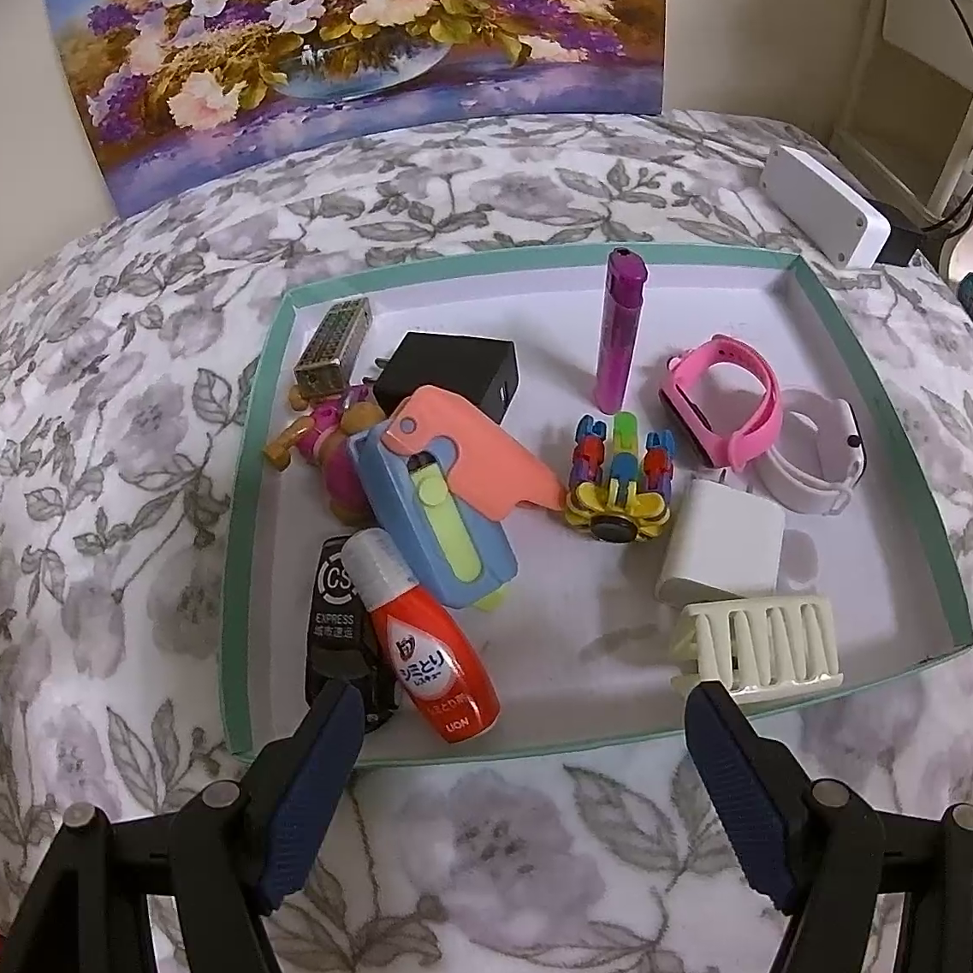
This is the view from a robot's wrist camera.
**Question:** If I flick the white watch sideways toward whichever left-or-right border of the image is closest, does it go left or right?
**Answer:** right

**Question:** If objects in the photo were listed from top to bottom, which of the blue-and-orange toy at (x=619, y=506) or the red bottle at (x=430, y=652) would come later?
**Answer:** the red bottle

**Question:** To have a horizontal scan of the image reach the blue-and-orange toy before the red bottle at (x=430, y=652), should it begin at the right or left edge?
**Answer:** right

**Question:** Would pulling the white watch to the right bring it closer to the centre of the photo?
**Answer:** no

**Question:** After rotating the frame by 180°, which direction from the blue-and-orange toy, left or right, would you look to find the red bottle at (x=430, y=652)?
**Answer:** right

